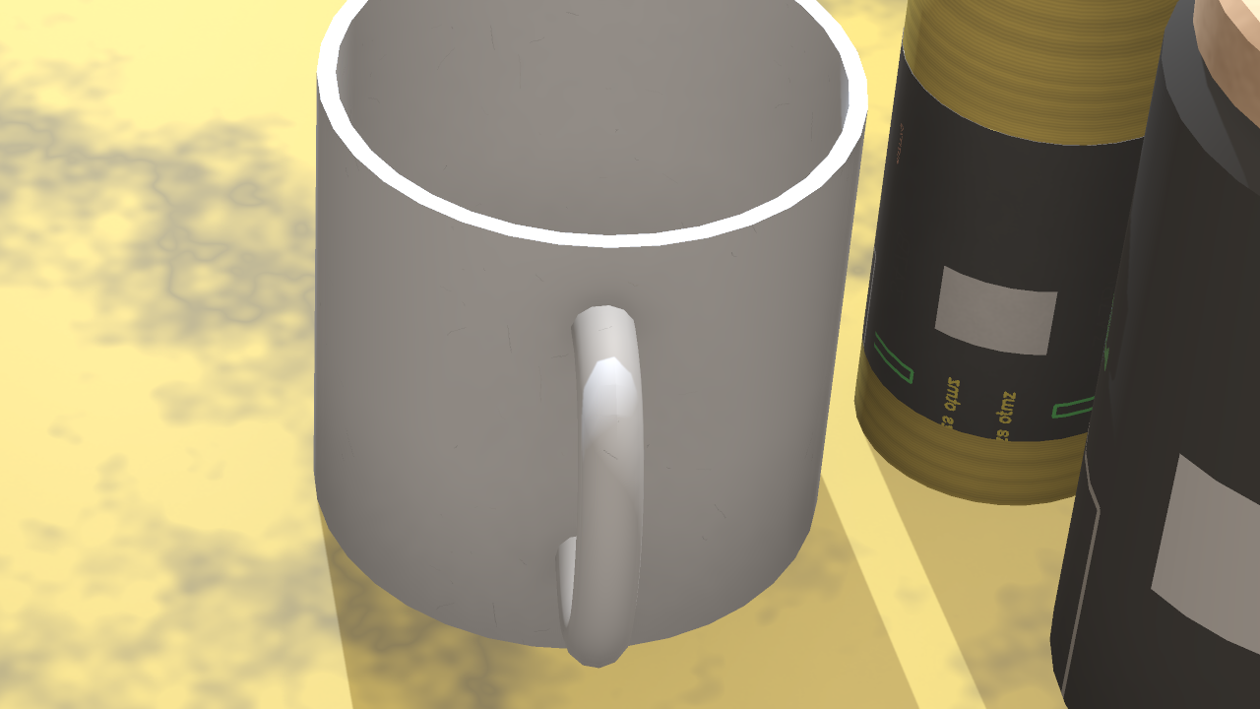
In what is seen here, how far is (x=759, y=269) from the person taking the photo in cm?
55.8

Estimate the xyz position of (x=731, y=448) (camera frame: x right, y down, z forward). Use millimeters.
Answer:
(16, 15, 580)

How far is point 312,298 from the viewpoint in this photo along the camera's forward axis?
66.4 centimetres

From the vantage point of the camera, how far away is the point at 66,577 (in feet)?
1.982

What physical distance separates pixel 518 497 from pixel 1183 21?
13.2 centimetres

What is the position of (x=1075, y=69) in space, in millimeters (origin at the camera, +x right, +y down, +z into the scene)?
(71, -45, 573)

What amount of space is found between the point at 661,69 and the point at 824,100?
3.9 centimetres

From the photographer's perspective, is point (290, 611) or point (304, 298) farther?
point (304, 298)

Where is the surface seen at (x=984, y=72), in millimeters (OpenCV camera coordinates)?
(57, -45, 578)

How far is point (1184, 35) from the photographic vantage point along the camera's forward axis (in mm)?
523

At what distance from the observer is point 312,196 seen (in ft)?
2.254

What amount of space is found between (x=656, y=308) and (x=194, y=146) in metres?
0.172

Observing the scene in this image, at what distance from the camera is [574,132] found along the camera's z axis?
0.636 metres

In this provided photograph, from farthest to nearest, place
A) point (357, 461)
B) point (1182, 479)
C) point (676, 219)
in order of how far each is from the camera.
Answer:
point (676, 219), point (357, 461), point (1182, 479)

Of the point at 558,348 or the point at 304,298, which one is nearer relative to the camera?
the point at 558,348

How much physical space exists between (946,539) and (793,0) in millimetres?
98

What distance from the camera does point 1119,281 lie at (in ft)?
1.800

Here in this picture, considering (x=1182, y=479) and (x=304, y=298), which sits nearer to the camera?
(x=1182, y=479)

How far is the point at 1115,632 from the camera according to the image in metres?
0.564

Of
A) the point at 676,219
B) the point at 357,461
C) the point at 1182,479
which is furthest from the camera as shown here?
the point at 676,219

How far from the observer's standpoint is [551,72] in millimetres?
627

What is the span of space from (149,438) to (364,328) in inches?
2.84

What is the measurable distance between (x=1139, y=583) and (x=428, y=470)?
0.115 m
